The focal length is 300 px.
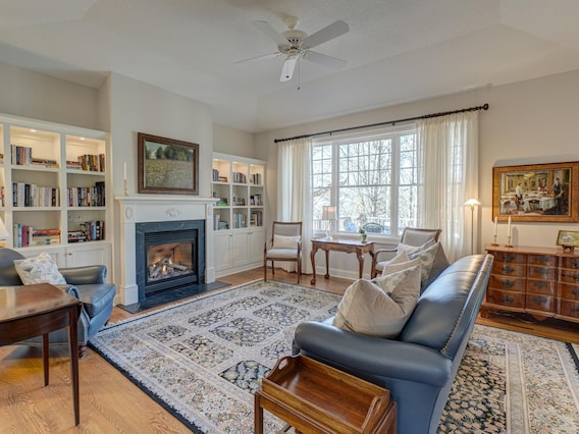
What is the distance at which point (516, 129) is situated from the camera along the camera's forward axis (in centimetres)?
385

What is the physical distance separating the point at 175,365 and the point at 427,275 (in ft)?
6.97

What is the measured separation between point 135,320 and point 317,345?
2.58m

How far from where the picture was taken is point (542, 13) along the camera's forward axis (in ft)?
9.13

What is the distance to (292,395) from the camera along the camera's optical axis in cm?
121

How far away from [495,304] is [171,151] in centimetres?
460

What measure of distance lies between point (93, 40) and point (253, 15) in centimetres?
181

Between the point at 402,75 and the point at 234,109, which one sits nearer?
the point at 402,75

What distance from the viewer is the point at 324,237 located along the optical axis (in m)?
5.30

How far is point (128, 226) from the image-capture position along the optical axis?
3.74 m

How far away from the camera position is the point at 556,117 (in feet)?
11.9

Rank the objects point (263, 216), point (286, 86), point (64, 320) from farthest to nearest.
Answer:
point (263, 216), point (286, 86), point (64, 320)

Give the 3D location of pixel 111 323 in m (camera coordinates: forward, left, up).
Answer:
(3.11, 1.91, -1.14)

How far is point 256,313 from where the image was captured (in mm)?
3482

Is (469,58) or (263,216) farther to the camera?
(263,216)

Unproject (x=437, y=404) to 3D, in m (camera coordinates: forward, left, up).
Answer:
(1.32, -0.64, -0.82)

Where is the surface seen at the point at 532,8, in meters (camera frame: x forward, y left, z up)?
(2.75, -2.17, 1.87)

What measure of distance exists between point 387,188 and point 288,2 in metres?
3.10

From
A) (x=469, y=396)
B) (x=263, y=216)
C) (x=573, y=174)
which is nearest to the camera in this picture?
(x=469, y=396)

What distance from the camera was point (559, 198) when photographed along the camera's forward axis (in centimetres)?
363

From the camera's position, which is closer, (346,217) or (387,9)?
(387,9)

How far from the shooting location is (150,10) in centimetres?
287

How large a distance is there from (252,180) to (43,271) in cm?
404
